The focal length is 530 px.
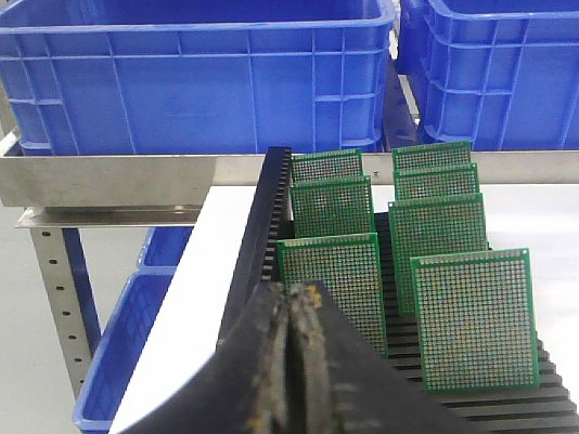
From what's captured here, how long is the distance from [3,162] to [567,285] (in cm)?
57.4

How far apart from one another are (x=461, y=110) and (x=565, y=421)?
0.364 meters

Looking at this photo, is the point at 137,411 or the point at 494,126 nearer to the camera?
the point at 137,411

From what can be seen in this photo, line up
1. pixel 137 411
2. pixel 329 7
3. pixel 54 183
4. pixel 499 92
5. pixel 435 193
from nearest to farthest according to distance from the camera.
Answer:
1. pixel 137 411
2. pixel 435 193
3. pixel 499 92
4. pixel 54 183
5. pixel 329 7

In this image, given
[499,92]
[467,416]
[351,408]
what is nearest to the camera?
[351,408]

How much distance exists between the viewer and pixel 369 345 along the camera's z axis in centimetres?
9.4

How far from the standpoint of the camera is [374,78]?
0.539 m

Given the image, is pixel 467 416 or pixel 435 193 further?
pixel 435 193

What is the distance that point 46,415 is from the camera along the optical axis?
126.6cm

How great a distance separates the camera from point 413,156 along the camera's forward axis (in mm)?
422

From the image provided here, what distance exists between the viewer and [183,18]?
80.6 cm

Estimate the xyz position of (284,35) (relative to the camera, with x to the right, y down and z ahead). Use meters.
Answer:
(-0.005, -0.176, 0.509)

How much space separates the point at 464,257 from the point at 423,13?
1.279ft

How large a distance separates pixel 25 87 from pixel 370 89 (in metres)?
0.358

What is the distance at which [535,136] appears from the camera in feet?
1.883

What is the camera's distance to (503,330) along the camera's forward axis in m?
0.287

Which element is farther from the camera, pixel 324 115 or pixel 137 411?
pixel 324 115

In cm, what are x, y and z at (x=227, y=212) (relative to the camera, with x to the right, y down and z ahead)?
(-6.4, -0.5, 54.3)

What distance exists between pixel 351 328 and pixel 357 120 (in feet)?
1.597

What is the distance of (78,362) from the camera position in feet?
3.004

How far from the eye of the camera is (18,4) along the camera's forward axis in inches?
23.28

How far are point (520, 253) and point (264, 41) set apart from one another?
335 mm

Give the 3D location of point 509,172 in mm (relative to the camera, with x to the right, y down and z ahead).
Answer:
(240, -49, 585)
